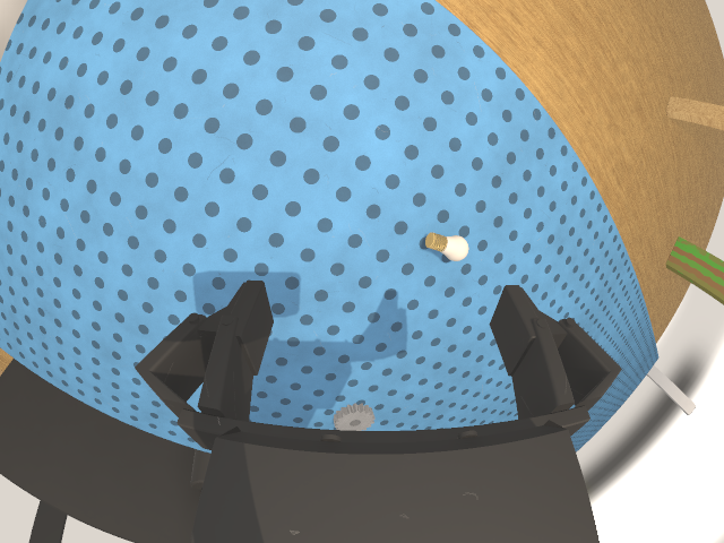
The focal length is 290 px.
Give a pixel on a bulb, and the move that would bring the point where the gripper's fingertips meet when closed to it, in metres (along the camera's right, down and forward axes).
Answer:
(448, 246), offset (0.062, -0.036, 0.113)

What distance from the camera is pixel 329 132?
0.196m

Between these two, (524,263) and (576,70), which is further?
(576,70)

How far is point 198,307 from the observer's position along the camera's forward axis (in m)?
0.230

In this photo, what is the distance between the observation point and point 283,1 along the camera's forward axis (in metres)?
0.142

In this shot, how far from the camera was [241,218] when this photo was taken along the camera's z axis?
0.683ft

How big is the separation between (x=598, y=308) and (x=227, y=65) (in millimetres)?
583

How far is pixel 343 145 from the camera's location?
0.202 metres

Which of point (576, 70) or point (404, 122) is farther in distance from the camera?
point (576, 70)

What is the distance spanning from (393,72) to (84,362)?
43.1cm

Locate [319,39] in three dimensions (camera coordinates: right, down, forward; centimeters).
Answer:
(-3.0, -16.5, 16.2)

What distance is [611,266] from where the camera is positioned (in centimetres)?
34.6

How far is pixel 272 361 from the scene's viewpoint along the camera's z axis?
27.2cm

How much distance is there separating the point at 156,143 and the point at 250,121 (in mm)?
75

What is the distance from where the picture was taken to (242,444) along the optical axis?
5.6cm

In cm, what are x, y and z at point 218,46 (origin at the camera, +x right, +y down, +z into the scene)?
(-10.1, -15.8, 14.8)

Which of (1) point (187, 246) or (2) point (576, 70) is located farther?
(2) point (576, 70)

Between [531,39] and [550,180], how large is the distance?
977 millimetres

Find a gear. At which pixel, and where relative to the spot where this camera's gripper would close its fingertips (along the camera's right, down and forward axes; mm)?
(354, 413), offset (-19, 151, 192)
